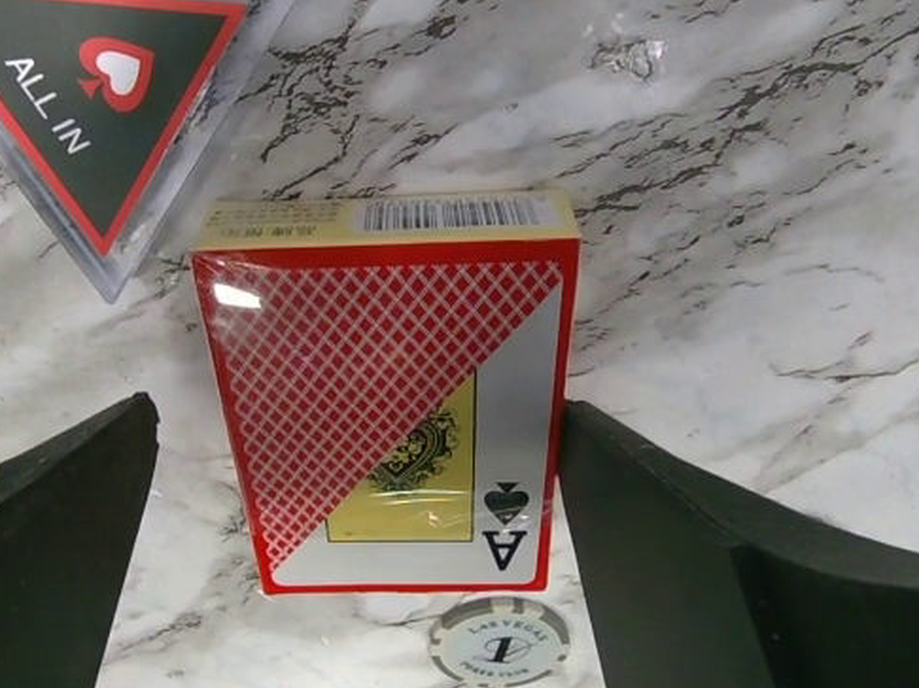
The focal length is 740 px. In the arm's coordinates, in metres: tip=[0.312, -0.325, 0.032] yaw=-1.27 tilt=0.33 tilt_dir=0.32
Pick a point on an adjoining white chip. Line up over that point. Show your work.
Adjoining white chip: pixel (500, 637)
Where the gripper would land: (355, 417)
Error right in the picture ≈ 0.037 m
Error up in the picture ≈ -0.092 m
Picture right, in the arm's axes = (cos(yaw), sin(yaw)) = (cos(-1.27), sin(-1.27)) = (0.296, -0.955)
Picture up, in the arm's axes = (-sin(yaw), cos(yaw)) = (0.955, 0.296)
Move = error right × picture right + error up × picture up = 0.037 × (0.296, -0.955) + (-0.092) × (0.955, 0.296) = (-0.077, -0.063) m
Goal = tip + move = (0.312, -0.325) + (-0.077, -0.063) = (0.235, -0.388) m
Length of the move = √((-0.077)² + (-0.063)²) = 0.099 m
Already lined up (within 0.02 m)? 0.099 ≥ 0.02, so no
